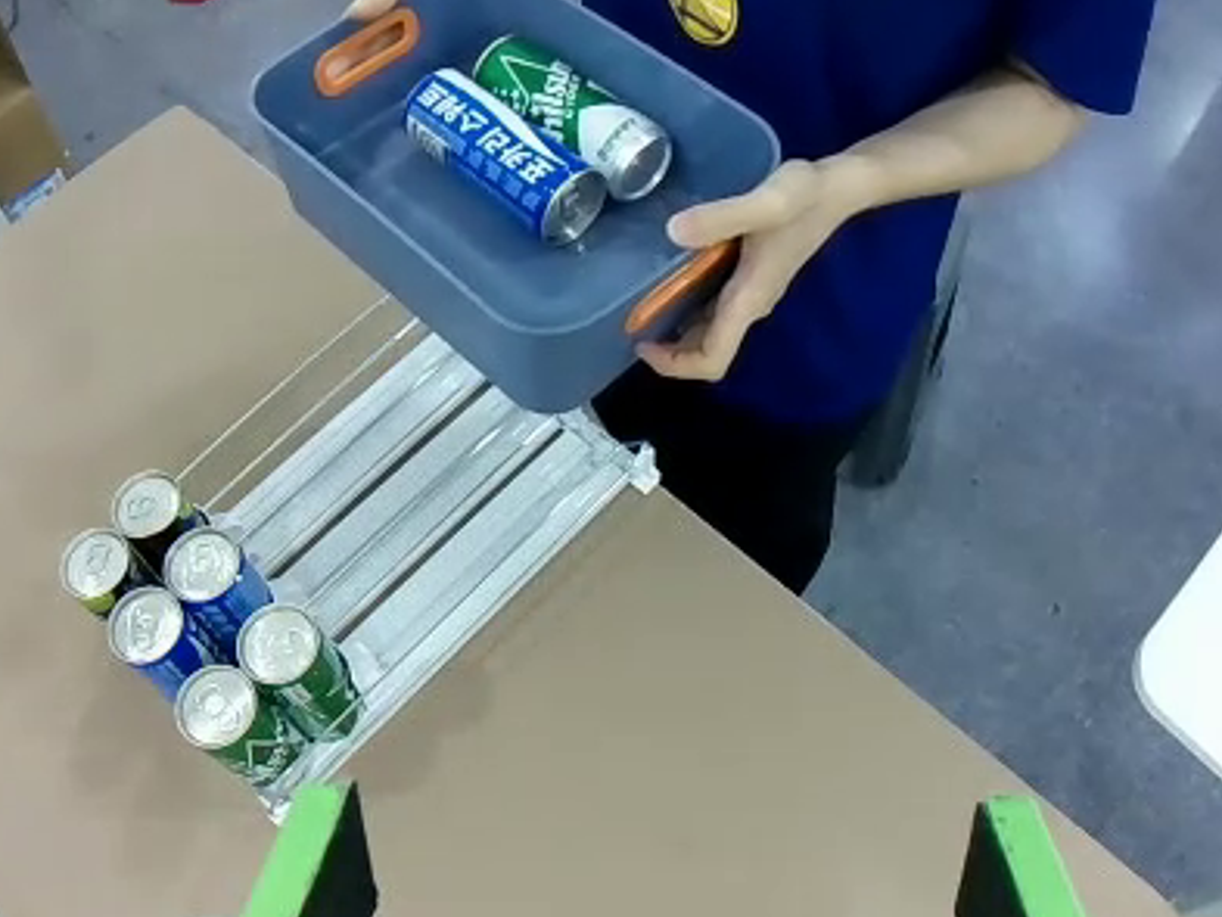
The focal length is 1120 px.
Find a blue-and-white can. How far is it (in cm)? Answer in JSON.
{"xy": [499, 153], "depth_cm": 62.0}
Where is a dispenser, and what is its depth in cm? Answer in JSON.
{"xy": [436, 464], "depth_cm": 85.7}
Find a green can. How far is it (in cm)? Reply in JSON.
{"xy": [573, 104], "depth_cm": 64.0}
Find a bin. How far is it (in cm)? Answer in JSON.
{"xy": [511, 327], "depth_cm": 52.9}
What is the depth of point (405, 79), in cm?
68.6
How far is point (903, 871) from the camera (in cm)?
71.8
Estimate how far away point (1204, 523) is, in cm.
182.5
